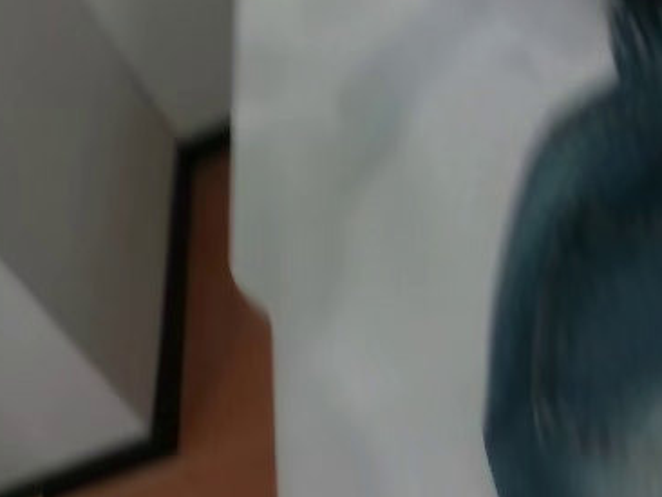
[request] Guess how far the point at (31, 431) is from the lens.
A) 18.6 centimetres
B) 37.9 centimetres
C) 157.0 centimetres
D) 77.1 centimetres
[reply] C
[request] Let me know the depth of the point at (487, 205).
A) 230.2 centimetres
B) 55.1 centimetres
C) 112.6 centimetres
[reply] B
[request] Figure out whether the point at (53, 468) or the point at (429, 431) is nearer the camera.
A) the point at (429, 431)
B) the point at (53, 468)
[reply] A
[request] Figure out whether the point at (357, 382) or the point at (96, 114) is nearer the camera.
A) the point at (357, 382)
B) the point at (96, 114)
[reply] A
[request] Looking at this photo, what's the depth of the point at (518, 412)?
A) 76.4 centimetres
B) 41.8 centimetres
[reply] B
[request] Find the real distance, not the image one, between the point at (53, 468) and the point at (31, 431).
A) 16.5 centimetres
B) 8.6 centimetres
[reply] B
